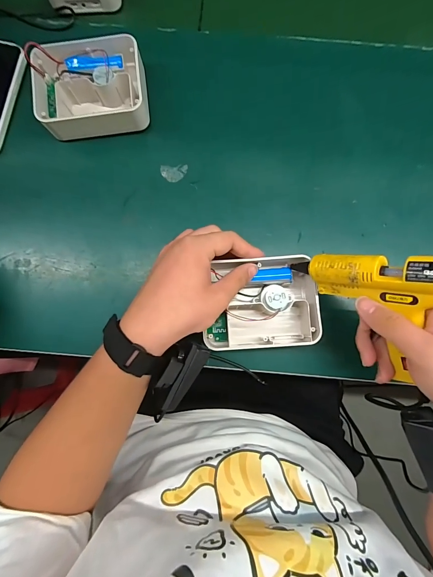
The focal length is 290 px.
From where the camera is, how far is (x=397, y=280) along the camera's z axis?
0.785 feet

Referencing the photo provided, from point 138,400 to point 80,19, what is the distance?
0.502m

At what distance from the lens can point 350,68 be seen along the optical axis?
0.369m

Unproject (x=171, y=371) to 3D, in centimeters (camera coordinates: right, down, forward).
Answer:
(-4.3, 7.9, 27.7)

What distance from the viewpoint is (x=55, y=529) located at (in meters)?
0.265

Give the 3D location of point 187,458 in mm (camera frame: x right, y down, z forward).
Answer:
(-37, 220, 375)

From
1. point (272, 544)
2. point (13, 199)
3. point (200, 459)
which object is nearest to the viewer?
point (272, 544)

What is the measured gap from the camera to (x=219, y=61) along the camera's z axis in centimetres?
38.1

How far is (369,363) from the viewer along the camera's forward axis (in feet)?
0.917

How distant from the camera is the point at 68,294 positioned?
0.362 m

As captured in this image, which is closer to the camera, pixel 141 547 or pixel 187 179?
pixel 141 547

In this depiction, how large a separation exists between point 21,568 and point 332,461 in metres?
0.375

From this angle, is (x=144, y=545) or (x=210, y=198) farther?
(x=210, y=198)

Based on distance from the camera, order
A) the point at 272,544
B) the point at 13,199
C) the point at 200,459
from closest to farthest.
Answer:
the point at 272,544 < the point at 200,459 < the point at 13,199

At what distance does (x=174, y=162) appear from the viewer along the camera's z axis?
373 millimetres

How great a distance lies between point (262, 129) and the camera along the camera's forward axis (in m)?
0.378

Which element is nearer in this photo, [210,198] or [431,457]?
[431,457]

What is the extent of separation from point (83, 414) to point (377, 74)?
530 mm

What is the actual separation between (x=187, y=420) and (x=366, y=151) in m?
0.446

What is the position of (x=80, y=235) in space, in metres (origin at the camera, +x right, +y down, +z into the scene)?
(-0.171, -0.067, 0.366)

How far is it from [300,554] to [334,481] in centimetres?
14.5

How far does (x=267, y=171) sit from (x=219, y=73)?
0.144 m

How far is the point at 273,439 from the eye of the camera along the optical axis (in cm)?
38.4
